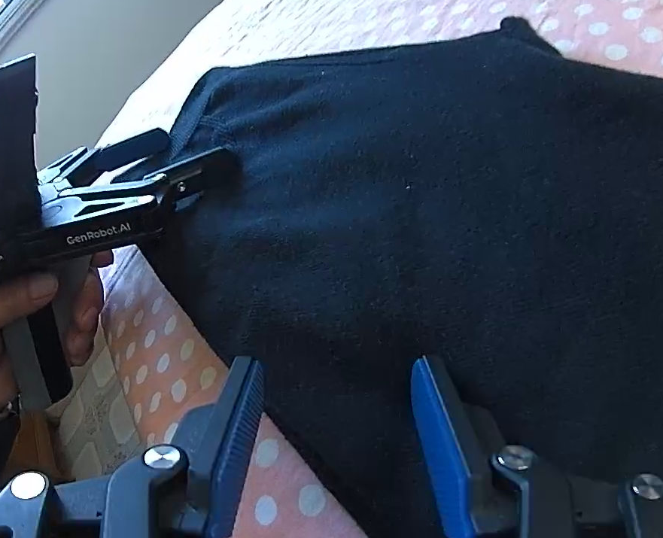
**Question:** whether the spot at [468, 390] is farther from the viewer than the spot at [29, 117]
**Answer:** no

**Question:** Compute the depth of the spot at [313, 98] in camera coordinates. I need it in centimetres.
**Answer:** 21.8 centimeters

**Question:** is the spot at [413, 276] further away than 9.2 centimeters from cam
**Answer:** yes

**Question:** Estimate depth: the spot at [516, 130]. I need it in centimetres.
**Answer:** 13.5 centimeters

